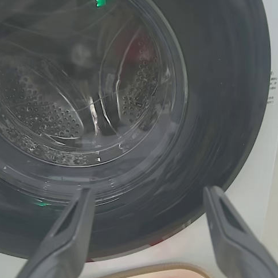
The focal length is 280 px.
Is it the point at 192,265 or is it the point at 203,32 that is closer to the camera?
the point at 203,32

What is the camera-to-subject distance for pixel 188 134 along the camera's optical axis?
38.1cm

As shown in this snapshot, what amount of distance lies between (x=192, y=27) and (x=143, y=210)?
248 millimetres

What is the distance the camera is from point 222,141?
0.363 m

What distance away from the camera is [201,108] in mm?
360

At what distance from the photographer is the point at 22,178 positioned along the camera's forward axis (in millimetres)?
401

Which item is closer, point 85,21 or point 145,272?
point 85,21

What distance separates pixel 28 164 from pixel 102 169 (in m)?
0.109

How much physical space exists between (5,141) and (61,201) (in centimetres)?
11.7

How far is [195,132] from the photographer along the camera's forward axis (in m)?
0.373

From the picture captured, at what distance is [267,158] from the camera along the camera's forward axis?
16.76 inches

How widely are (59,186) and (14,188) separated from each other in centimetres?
6.1

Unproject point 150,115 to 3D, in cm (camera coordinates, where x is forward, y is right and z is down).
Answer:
(41.2, 1.6, -3.4)

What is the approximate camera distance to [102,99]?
42.3 centimetres

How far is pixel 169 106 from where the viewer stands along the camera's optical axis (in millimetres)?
390

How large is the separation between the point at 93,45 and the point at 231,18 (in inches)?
7.04

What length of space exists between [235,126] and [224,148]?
3.2 cm

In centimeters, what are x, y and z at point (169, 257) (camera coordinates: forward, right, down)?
(49.2, 5.4, 21.2)

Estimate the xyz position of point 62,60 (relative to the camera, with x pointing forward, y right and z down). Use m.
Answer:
(0.389, -0.104, -0.107)

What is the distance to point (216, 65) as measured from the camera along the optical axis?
1.073 ft

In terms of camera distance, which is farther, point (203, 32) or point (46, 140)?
point (46, 140)
